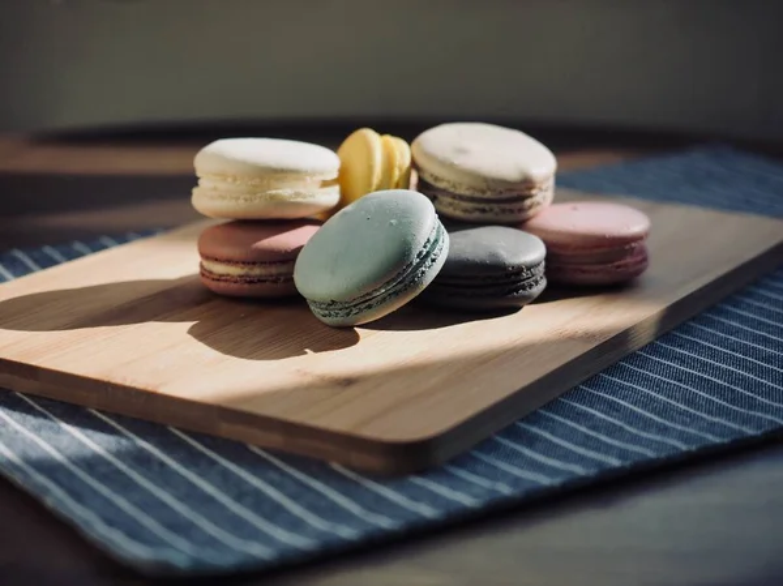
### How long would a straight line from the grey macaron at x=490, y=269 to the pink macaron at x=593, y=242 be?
About 4.8 centimeters, straight-line.

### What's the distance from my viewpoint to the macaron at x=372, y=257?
63.0 centimeters.

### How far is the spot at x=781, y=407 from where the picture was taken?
That's 60.5 centimeters.

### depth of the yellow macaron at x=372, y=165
The camera is 69.1 centimeters from the yellow macaron at x=372, y=165.

